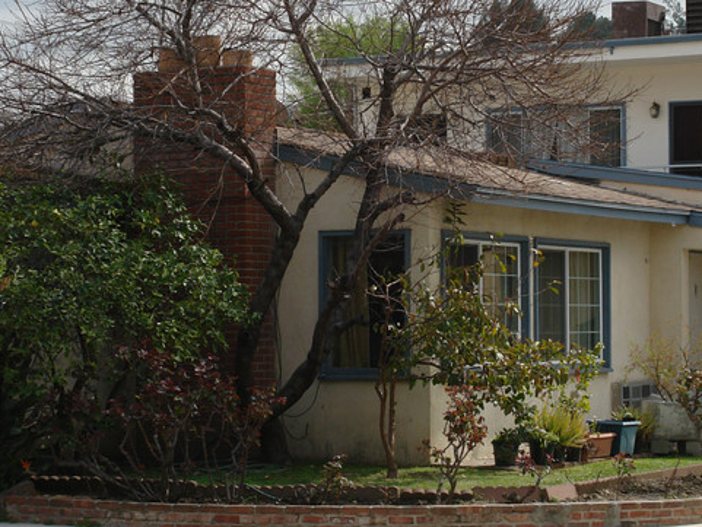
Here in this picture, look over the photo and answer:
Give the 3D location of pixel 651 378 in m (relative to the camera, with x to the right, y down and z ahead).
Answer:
(3.59, 1.38, 17.81)

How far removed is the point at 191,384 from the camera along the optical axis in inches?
516

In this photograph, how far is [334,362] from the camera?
52.3ft

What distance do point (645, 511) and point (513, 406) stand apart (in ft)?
5.57

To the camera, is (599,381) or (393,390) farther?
(599,381)

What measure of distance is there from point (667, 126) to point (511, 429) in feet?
40.8

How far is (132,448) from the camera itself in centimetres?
1491

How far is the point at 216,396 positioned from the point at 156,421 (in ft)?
1.87

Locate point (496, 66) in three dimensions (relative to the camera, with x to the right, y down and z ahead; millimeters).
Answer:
(1374, -1852, 14162)

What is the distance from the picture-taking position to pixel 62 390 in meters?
13.3

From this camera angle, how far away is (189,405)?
12850mm

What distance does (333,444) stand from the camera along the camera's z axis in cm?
1588

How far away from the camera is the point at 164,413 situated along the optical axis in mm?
12902

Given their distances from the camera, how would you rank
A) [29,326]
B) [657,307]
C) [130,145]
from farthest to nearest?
[657,307] > [130,145] > [29,326]

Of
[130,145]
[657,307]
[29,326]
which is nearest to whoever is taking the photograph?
[29,326]

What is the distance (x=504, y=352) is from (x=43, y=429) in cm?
427

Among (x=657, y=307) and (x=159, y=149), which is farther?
(x=657, y=307)

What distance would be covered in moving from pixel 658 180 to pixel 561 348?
6.00m

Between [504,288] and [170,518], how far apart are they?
5343mm

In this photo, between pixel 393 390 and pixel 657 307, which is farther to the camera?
pixel 657 307

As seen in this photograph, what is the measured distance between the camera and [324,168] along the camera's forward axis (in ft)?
51.5

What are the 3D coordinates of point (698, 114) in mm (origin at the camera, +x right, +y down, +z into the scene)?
(6086, -2608, 26235)

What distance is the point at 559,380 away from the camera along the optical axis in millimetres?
14046
